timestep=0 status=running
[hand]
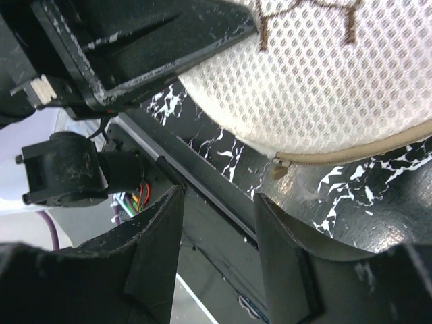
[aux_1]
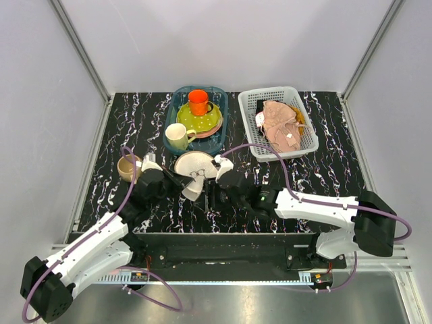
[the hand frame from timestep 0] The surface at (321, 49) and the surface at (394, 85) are 0.03 m apart.
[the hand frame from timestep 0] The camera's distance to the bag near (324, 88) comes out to 0.11 m.
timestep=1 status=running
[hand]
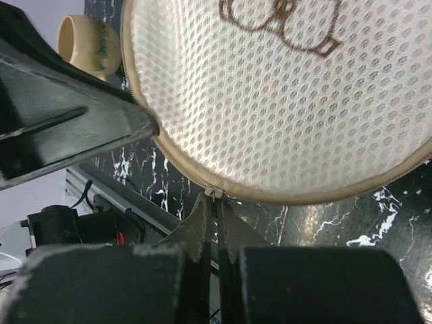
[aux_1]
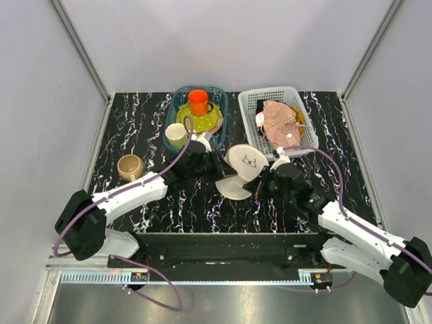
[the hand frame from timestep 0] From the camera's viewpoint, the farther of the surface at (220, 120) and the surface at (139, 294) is the surface at (220, 120).
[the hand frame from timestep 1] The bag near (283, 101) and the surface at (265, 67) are 0.02 m apart.
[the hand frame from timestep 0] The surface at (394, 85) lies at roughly 0.10 m from the camera.
